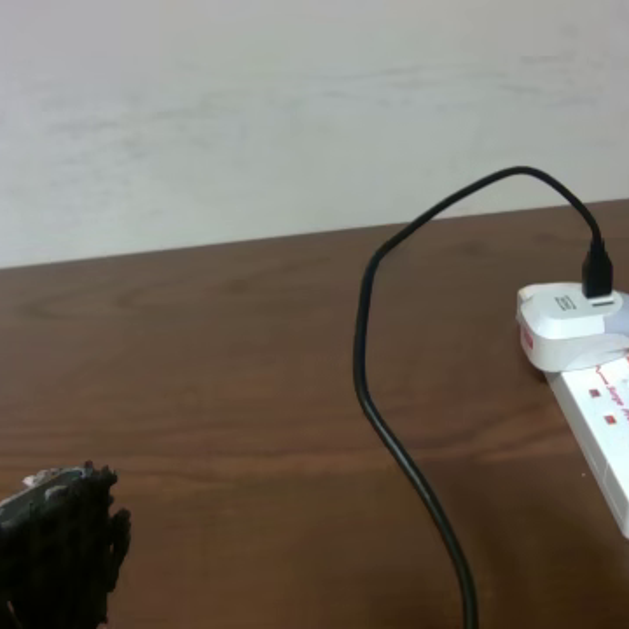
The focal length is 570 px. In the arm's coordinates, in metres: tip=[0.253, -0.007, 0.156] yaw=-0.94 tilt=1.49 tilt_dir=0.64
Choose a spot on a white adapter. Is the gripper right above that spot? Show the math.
White adapter: at (570, 318)
Spot straight below the gripper: below the image
Error right in the image ≈ 0.096 m
Error up in the image ≈ 0.218 m
Image right, in the arm's axes = (cos(yaw), sin(yaw)) = (cos(-0.94), sin(-0.94)) = (0.590, -0.808)
Image up, in the arm's axes = (-sin(yaw), cos(yaw)) = (0.808, 0.590)
Move = error right × image right + error up × image up = 0.096 × (0.590, -0.808) + 0.218 × (0.808, 0.590) = (0.233, 0.051) m
New position = tip + move = (0.253, -0.007) + (0.233, 0.051) = (0.486, 0.044) m
Length of the move = √(0.233² + 0.051²) = 0.239 m
Lined up (within 0.02 m)? 0.239 ≥ 0.02, so no
